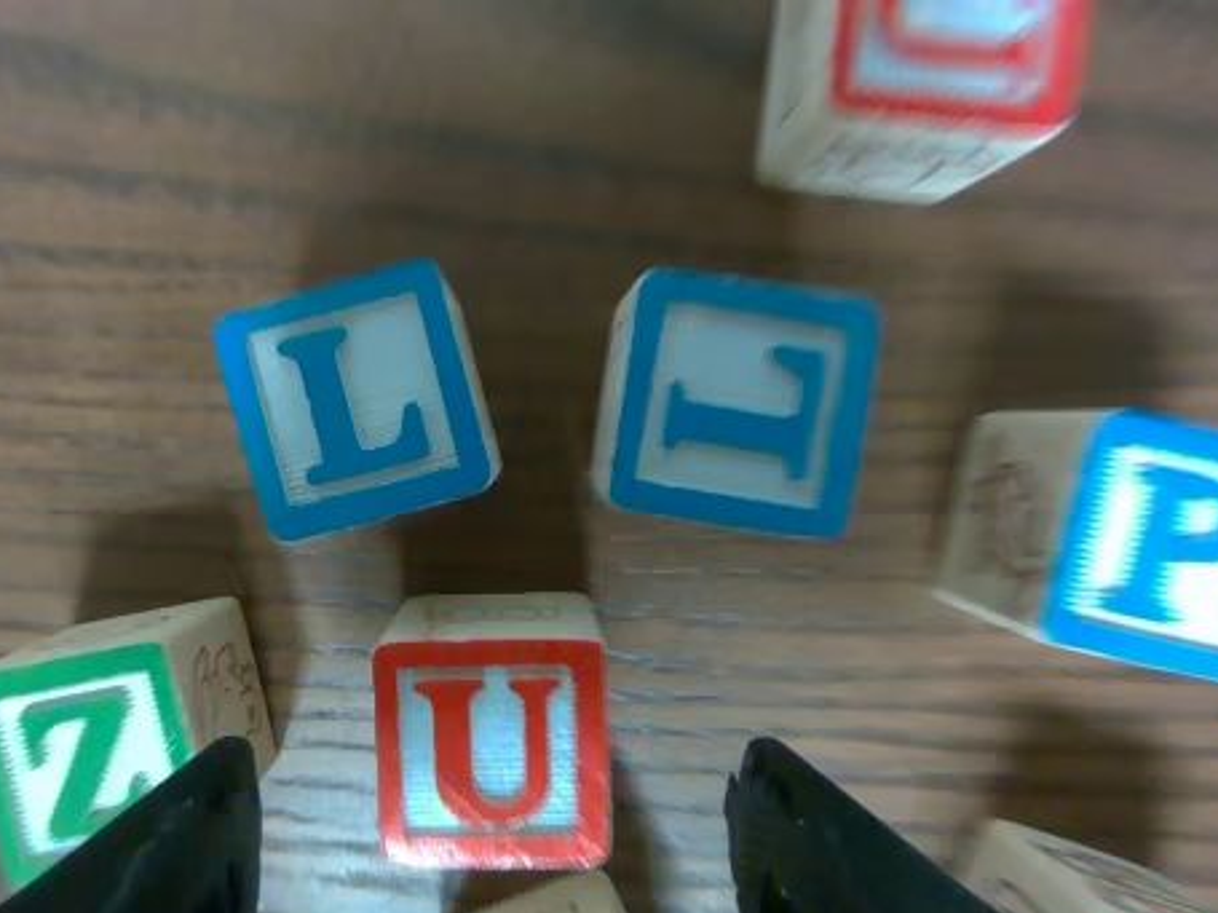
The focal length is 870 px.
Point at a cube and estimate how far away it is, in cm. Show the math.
Position in the image: (740, 357)
Edges: (606, 383), (865, 423)
Size in pixels = √((865 - 606)² + (423 - 383)²) = 262 px
True size ≈ 3.2 cm
Distance from the camera = focal length · true size / size in pixels = 870 · 3.2 / 262 = 10.6 cm
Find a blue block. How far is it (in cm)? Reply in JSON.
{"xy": [1197, 531], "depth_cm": 10.6}
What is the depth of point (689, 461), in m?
0.11
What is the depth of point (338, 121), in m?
0.14
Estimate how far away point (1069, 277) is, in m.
0.13
